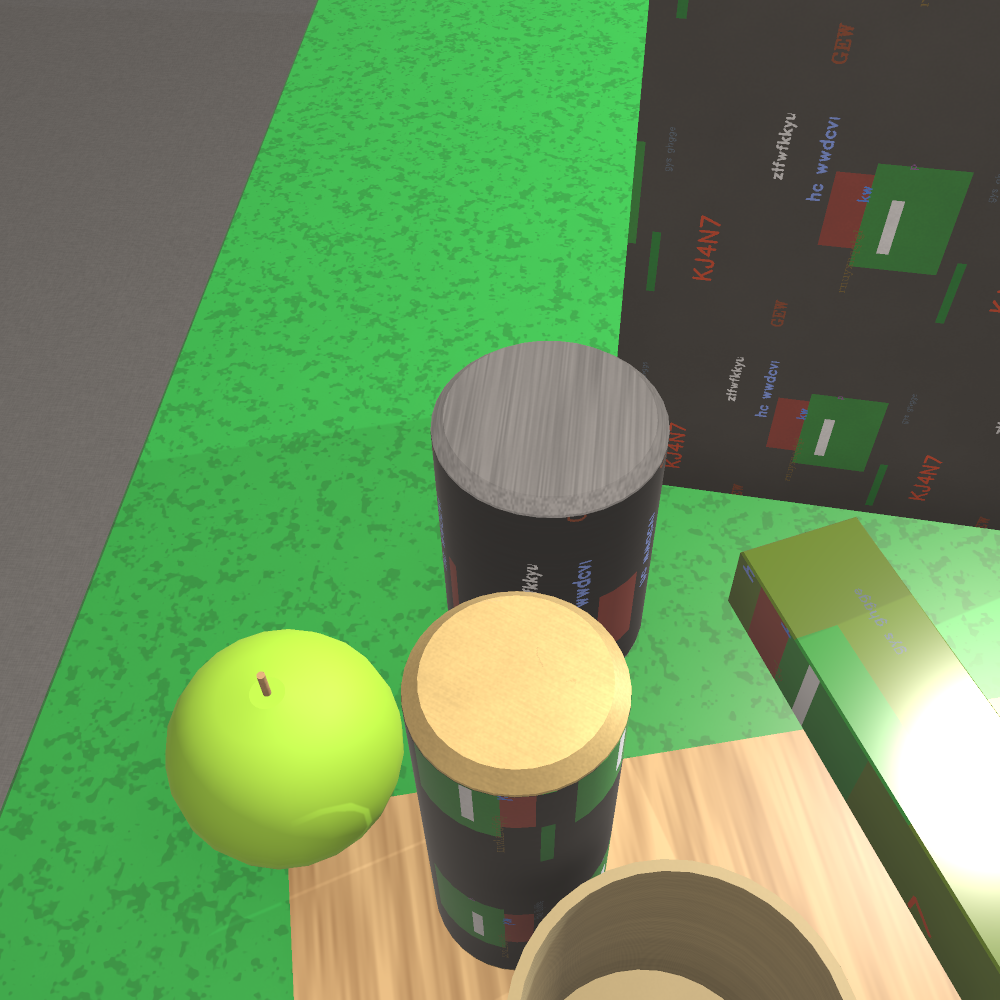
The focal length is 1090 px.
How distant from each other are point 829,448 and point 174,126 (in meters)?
1.825

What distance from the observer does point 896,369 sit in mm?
386

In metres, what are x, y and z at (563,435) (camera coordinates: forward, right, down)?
(0.329, 0.019, -0.019)

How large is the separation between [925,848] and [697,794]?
0.075 metres

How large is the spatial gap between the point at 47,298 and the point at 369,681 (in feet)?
5.019

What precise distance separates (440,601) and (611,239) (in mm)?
239

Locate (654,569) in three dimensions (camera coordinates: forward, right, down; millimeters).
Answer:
(431, 61, 28)

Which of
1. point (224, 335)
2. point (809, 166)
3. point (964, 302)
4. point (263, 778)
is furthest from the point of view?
point (224, 335)

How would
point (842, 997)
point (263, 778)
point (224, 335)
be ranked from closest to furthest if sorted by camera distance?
point (842, 997)
point (263, 778)
point (224, 335)

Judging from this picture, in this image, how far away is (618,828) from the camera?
1.191 feet

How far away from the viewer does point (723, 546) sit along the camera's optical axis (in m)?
0.438

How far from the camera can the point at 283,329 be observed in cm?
52.5

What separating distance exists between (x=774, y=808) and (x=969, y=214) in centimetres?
20.1

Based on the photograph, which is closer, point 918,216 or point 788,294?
point 918,216

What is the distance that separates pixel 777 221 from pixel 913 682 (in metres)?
0.157

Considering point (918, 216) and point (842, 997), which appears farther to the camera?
point (918, 216)

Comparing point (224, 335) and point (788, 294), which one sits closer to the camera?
point (788, 294)

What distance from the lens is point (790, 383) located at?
15.79 inches

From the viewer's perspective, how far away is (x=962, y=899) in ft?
1.030

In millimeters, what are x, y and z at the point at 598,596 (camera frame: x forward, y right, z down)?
(352, 32, 31)

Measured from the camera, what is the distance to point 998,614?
1.363ft

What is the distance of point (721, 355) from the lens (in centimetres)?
39.7

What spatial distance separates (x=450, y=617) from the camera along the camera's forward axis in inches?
10.16
